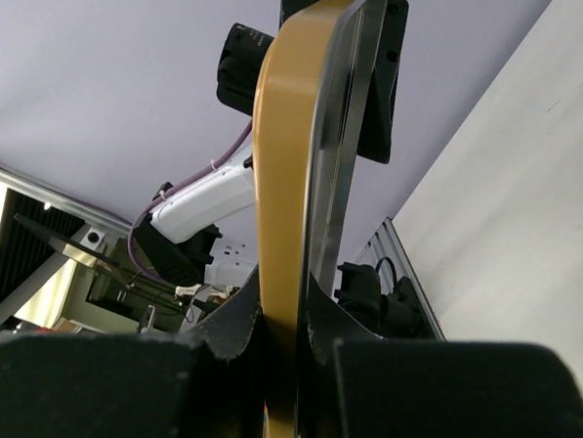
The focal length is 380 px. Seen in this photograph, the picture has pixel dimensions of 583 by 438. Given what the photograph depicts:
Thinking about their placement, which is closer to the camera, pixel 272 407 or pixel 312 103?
pixel 312 103

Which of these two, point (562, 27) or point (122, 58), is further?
point (122, 58)

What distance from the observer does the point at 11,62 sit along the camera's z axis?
2.453ft

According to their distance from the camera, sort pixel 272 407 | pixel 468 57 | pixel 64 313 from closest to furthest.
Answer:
pixel 272 407 < pixel 468 57 < pixel 64 313

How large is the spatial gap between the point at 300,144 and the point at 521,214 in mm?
516

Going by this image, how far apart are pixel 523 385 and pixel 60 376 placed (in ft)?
0.125

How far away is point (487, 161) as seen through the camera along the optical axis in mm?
616

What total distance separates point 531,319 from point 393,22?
35.4cm

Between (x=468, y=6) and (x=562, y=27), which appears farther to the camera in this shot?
(x=468, y=6)

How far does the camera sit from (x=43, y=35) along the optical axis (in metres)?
0.721

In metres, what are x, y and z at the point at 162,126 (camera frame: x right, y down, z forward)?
(-0.269, -0.193, 0.796)

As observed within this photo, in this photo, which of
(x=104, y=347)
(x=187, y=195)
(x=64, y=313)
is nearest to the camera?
(x=104, y=347)

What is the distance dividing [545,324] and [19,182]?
40.04 inches

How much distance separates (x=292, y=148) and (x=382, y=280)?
710mm

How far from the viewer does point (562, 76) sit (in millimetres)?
541

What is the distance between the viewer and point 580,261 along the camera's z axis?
39.4cm

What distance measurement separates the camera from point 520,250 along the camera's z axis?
1.554ft

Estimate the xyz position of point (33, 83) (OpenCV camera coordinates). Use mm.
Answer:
(-522, -274, 766)

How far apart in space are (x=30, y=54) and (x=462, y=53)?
0.828m

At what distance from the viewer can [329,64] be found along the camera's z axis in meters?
0.080

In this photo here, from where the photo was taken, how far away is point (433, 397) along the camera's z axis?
0.030 m

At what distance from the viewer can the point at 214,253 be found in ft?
1.782

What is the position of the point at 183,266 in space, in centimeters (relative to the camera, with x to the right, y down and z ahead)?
(-14.9, 6.5, 52.2)
